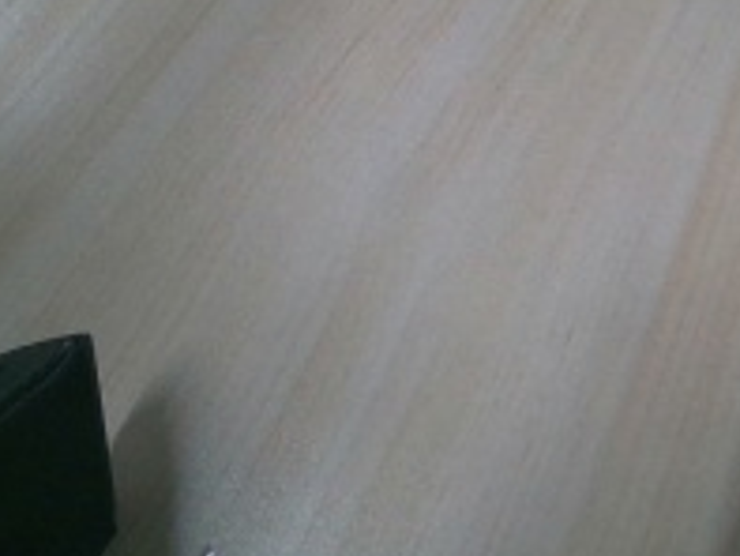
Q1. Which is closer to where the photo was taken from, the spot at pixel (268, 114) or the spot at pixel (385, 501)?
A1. the spot at pixel (385, 501)

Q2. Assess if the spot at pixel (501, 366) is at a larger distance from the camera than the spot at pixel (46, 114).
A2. no

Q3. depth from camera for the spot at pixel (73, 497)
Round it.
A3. 8 cm

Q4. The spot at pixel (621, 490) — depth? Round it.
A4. 10 cm

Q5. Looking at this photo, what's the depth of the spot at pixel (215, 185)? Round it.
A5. 12 cm

